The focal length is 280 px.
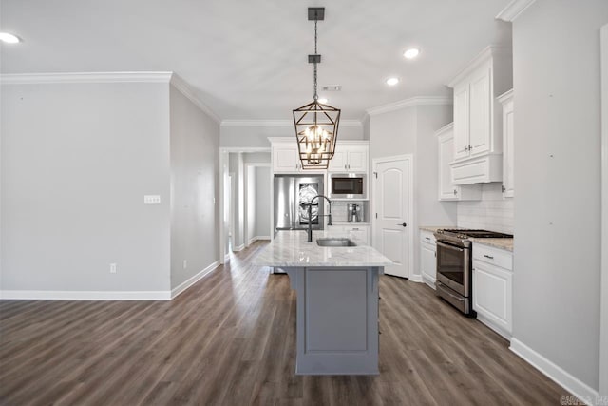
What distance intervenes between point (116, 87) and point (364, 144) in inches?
151

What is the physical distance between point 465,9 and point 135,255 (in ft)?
14.4

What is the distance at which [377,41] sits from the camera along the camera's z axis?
2781 mm

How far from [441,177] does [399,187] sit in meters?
0.63

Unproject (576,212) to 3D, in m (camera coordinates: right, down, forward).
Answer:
(1.73, 0.06, 1.75)

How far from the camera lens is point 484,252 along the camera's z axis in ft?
8.96

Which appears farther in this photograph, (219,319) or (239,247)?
(239,247)

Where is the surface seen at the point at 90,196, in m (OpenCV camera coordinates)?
(-2.74, -0.09, 3.54)

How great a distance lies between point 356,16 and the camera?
7.88 ft

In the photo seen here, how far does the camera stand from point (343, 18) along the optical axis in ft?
7.95

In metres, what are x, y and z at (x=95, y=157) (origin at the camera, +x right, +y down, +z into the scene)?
(-2.69, -0.59, 3.54)

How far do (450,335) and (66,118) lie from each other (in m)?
5.12

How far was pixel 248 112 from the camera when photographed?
16.5ft

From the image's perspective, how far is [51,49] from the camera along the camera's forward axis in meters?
2.96

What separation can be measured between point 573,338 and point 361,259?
1.44 meters

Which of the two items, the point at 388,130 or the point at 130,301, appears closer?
the point at 130,301

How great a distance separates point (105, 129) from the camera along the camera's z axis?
3.55 meters

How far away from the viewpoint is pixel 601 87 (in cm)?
158

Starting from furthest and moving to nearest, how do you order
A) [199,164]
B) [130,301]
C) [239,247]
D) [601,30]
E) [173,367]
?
[239,247] > [199,164] > [130,301] > [173,367] > [601,30]

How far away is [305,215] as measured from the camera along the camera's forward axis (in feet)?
16.3

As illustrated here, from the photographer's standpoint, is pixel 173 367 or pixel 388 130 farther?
pixel 388 130

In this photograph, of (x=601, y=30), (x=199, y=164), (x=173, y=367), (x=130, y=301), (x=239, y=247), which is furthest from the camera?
(x=239, y=247)

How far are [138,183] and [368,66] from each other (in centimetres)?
322
